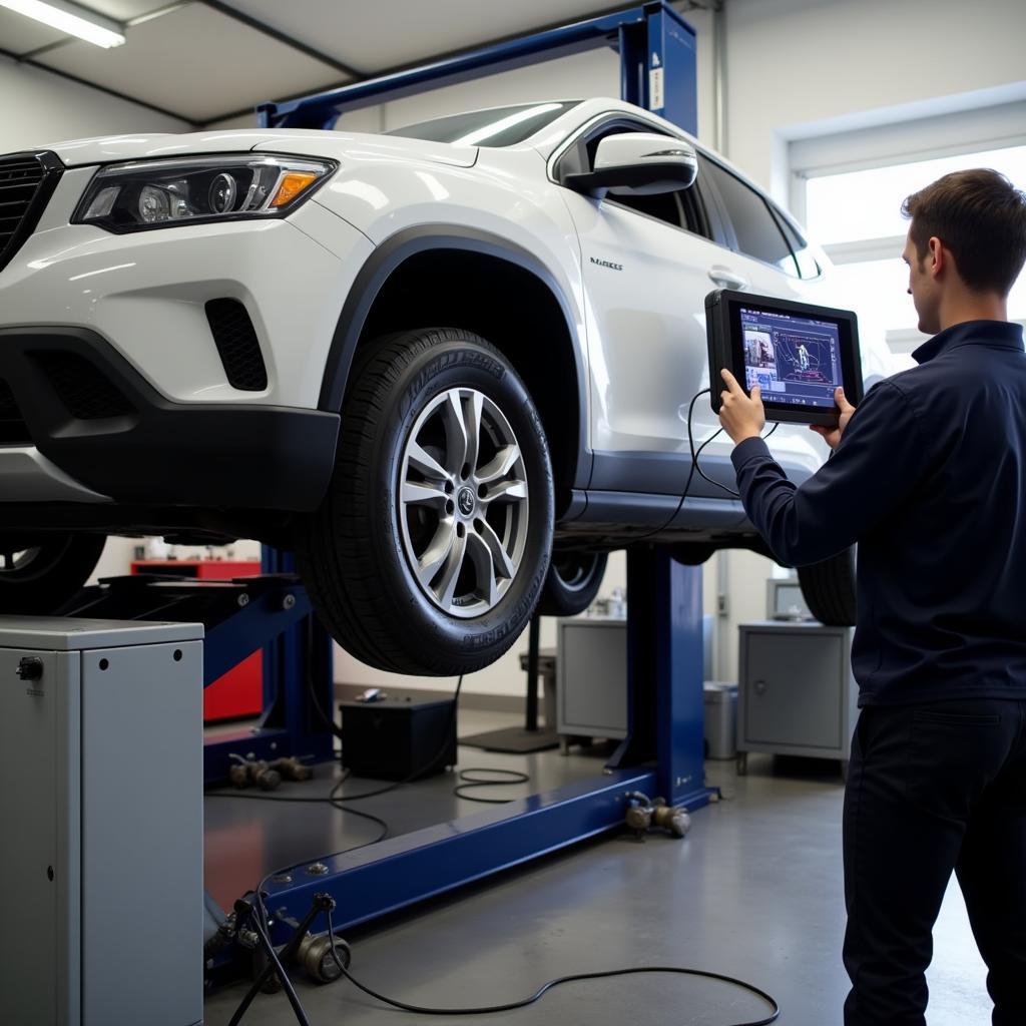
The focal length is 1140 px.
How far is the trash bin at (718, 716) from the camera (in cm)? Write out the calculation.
Opposite edges: (720, 683), (720, 760)
True span ≈ 38.6 cm
Span in the image = 760 - 683 = 77 px
Depth = focal length * true span / span in the image = 1140 * 38.6 / 77 = 571.5 cm
